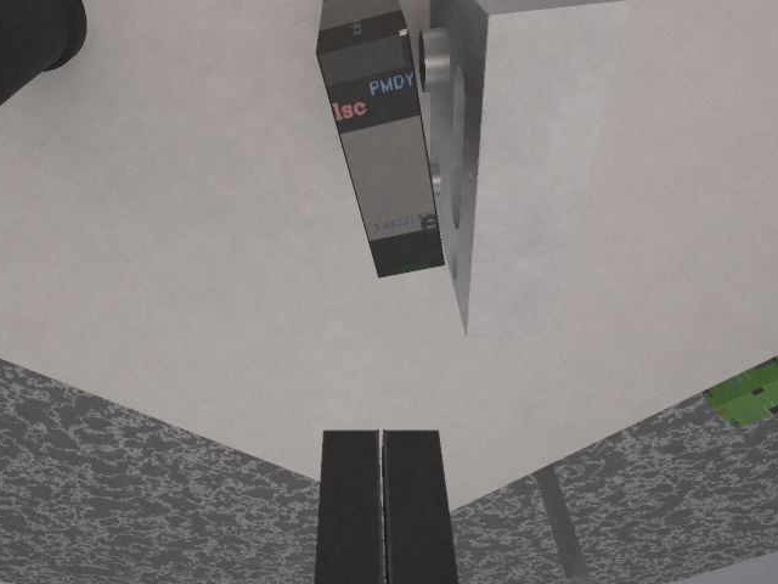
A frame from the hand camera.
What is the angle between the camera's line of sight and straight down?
42°
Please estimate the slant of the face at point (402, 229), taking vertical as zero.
90°
